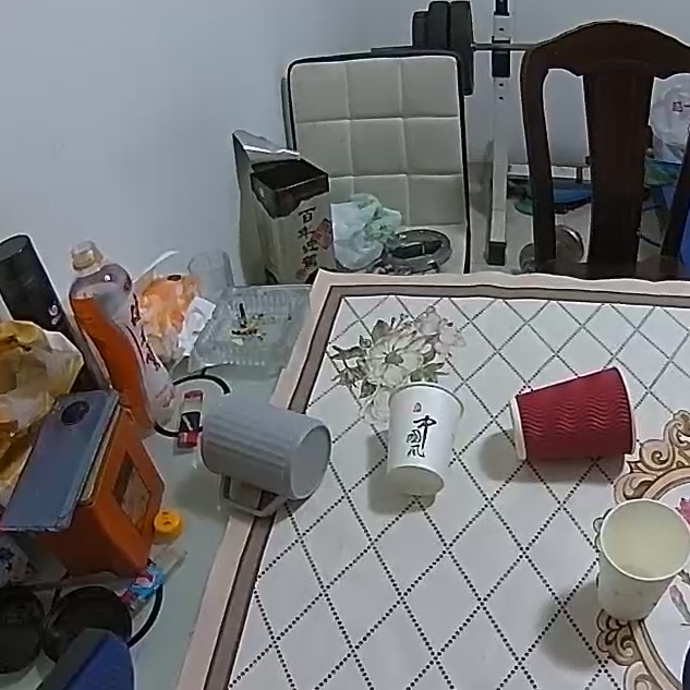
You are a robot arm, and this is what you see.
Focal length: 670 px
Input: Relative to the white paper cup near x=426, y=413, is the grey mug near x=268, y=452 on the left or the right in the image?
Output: left
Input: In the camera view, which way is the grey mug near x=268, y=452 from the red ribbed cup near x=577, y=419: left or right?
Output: left
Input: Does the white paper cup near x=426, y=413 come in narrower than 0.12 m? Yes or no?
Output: Yes.
